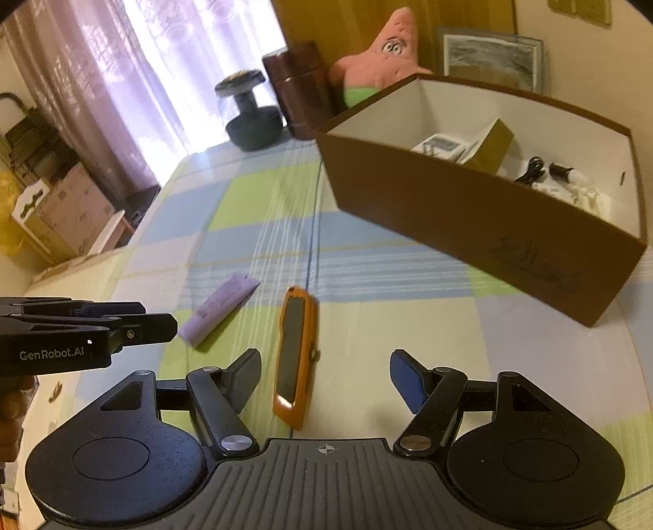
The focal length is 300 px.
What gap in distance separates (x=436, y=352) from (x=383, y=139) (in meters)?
0.303

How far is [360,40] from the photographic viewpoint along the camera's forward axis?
471 mm

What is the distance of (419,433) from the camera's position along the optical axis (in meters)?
0.060

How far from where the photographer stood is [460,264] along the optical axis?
29.9 cm

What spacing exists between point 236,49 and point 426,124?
1.240 metres

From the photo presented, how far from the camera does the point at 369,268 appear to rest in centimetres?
32.9

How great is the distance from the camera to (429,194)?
26.1 centimetres

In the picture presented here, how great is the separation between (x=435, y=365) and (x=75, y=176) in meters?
1.848

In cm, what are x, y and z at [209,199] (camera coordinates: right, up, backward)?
(-20.7, 15.0, -51.5)

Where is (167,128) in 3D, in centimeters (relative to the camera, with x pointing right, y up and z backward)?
(-88.8, 87.2, -141.6)

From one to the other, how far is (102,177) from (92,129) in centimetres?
40.2

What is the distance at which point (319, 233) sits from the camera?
1.261 feet

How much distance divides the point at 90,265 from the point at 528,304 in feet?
4.970

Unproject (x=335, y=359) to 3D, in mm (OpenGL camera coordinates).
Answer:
(11, -71, -273)

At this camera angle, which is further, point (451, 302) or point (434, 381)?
point (451, 302)

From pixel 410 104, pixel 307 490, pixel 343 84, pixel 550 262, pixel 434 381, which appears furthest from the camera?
pixel 343 84

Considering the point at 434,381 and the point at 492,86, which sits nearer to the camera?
the point at 434,381

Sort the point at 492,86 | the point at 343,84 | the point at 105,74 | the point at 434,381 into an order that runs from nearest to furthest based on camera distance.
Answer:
the point at 434,381 < the point at 492,86 < the point at 343,84 < the point at 105,74

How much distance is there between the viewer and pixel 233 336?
12.60 inches

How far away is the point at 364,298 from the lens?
0.306 meters

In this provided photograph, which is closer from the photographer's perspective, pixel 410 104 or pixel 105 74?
pixel 410 104

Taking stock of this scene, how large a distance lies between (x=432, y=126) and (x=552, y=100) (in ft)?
0.729

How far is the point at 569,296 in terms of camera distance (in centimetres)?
20.9
